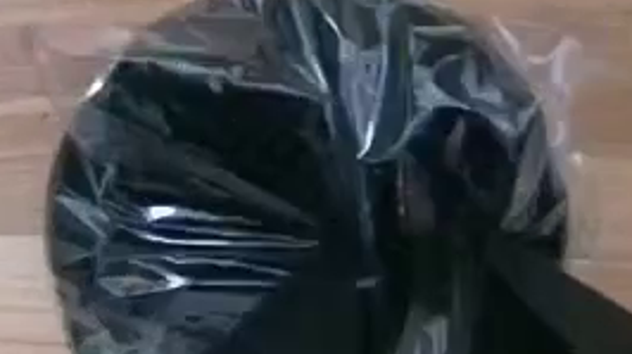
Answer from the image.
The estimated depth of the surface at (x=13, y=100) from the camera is 116 millimeters.
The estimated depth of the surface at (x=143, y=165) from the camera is 101 millimeters.
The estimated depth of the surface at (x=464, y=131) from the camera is 96 millimeters.
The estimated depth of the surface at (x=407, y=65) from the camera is 94 millimeters.
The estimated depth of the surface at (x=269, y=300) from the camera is 84 millimeters.
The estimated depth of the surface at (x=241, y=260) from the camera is 101 millimeters.
